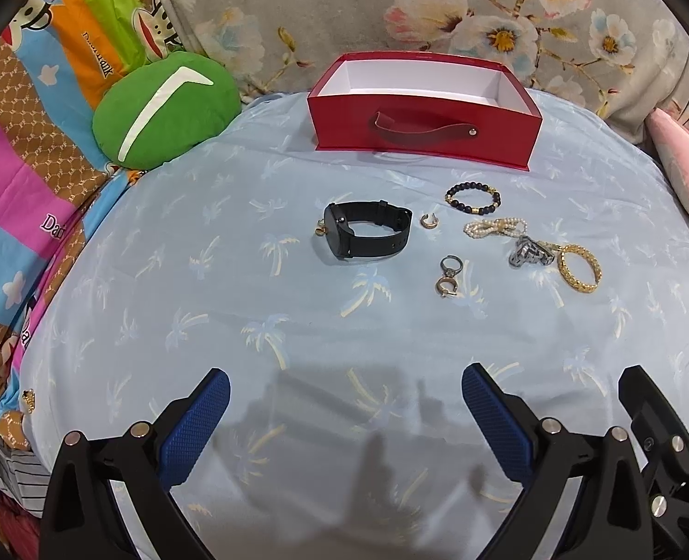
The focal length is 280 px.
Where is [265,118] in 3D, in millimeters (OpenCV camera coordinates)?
(-160, -330, 499)

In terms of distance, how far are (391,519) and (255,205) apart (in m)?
0.344

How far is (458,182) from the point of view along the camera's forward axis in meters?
0.320

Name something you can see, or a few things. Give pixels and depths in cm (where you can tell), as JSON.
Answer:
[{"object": "black watch", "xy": [367, 237]}, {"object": "red box", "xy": [424, 112], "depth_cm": 31.3}, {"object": "blue sheet", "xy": [205, 317], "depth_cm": 23.8}, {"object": "gold bangle", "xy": [579, 267]}, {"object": "bead bracelet", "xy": [473, 200]}, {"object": "pearl bracelet", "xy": [496, 227]}]

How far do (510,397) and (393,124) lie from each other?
1.185 ft

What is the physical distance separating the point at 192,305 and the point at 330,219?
0.156 meters

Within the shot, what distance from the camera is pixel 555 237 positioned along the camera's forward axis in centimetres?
25.1

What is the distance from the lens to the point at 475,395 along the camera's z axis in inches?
3.77

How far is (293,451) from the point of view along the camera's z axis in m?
0.165

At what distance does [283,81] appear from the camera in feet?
1.832

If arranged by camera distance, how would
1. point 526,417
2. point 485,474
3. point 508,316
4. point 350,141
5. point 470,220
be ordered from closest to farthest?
point 526,417 → point 485,474 → point 508,316 → point 470,220 → point 350,141

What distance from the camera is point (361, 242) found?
0.236 m

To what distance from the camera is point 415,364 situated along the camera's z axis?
194 mm

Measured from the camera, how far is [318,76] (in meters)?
0.543

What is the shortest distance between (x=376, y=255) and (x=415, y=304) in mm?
56

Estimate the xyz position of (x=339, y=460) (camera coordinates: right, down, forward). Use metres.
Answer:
(-0.003, 0.118, 0.159)

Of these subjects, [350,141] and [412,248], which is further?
[350,141]
